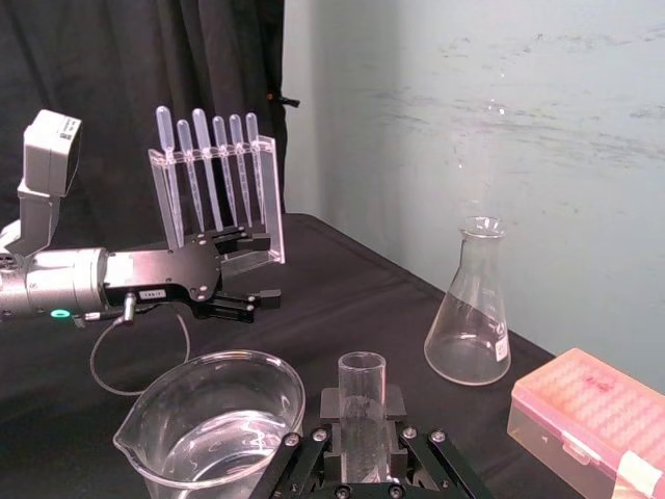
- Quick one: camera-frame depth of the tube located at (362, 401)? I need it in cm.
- approximately 14.8 centimeters
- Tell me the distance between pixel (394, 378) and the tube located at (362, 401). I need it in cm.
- approximately 27.2 centimeters
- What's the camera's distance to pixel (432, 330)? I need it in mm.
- approximately 412 millimeters
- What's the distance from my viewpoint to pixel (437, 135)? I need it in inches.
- approximately 33.7 inches
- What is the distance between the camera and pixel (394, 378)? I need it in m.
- approximately 0.406 meters
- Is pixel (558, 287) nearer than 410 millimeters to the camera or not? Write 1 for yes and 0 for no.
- 0
